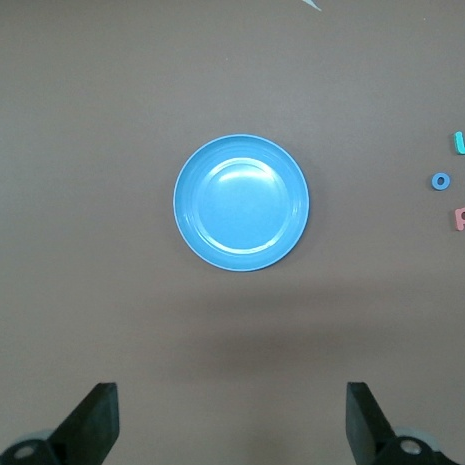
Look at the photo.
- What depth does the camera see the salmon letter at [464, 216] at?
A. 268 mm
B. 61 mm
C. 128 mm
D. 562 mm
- D.
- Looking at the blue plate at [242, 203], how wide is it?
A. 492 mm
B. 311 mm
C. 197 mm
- C.
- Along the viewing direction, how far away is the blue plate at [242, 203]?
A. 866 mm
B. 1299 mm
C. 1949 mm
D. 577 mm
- D.
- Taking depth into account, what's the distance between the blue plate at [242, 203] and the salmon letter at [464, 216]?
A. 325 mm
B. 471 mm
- A.
